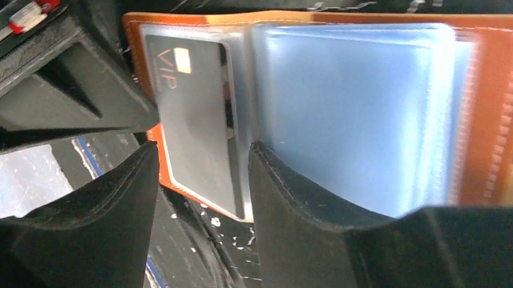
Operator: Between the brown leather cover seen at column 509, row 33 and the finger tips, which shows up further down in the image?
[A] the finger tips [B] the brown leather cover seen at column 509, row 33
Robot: A
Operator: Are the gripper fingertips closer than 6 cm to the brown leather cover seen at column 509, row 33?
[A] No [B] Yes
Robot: A
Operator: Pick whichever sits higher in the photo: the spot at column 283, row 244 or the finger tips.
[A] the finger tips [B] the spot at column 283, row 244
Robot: A
